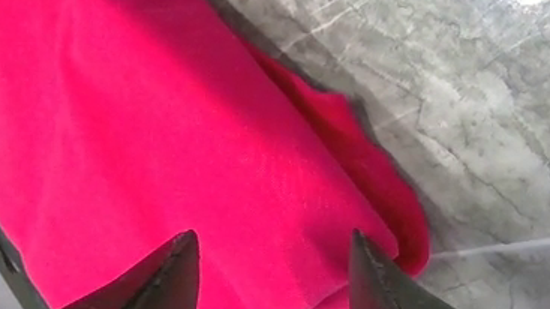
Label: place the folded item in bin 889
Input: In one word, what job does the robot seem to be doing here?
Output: Folding
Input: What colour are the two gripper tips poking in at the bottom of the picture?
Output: The gripper tips are black or very dark grey.
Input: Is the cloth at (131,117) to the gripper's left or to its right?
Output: left
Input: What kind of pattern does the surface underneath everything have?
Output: Grey, marble-like with pale veins
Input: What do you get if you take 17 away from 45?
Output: 28
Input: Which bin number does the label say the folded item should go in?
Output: The label says it should go in bin 889.
